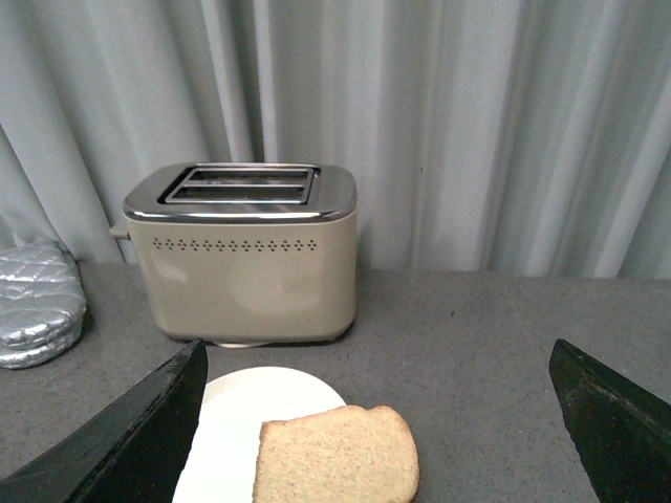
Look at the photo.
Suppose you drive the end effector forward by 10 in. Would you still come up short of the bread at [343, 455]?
No
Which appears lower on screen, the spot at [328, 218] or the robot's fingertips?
The robot's fingertips
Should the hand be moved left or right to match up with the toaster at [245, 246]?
left
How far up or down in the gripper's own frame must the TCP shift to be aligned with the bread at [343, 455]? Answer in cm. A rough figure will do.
25 down
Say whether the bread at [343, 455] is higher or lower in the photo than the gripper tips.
Lower
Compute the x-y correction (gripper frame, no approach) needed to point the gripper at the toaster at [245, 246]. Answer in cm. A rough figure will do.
10 to the left; 14 down
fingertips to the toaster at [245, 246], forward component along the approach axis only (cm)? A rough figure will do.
30
